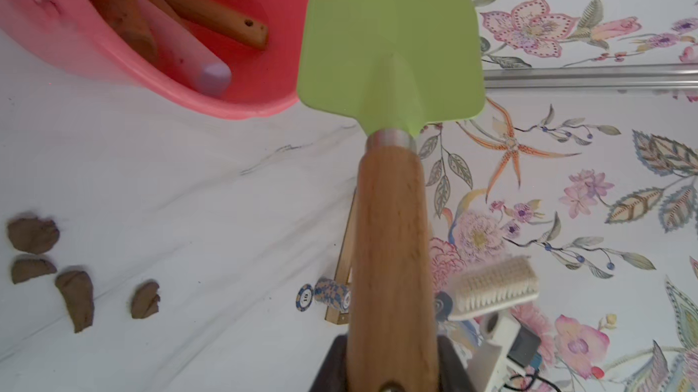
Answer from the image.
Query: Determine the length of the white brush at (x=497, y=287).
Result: ~80 millimeters
